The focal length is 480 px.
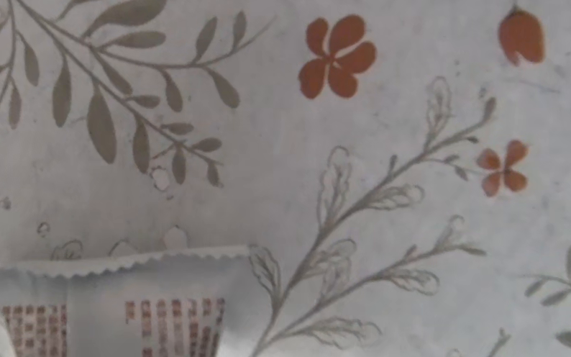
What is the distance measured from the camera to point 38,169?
93 mm

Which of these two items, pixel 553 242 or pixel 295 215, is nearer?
pixel 295 215

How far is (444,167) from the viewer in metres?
0.12

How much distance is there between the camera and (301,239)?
0.12 meters

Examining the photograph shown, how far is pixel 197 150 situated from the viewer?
0.339ft

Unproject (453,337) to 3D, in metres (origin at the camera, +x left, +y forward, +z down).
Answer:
(-0.036, 0.131, 0.034)

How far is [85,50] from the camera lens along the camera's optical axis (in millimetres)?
92

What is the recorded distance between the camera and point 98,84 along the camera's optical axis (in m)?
0.09

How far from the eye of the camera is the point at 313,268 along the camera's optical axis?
11.7cm

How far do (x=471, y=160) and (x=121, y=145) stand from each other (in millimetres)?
76

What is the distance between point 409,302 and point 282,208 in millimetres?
37

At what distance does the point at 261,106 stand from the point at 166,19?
2.6 cm

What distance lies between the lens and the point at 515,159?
12.6cm

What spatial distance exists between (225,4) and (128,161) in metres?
0.04

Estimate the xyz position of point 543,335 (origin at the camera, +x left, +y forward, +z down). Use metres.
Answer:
(-0.055, 0.138, 0.034)

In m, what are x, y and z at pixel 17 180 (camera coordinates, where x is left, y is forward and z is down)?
(0.056, 0.092, 0.000)

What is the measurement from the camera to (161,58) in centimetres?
9.7

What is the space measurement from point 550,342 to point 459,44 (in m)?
0.07

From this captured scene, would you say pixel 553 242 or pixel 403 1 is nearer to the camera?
pixel 403 1
